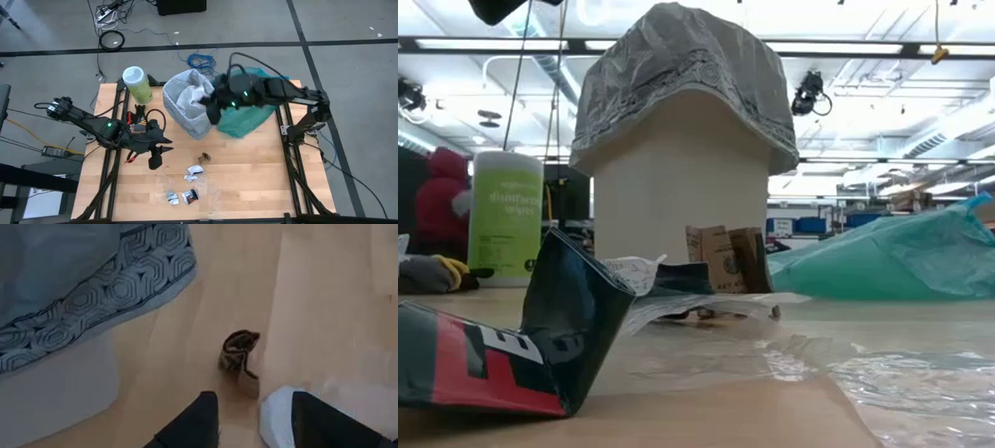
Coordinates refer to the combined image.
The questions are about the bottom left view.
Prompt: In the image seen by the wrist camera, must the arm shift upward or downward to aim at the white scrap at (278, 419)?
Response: Down.

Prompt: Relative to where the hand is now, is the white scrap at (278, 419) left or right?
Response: Right.

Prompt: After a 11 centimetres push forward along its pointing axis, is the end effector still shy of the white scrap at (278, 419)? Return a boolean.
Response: True

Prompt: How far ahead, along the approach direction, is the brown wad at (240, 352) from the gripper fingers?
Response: 21.9 centimetres.

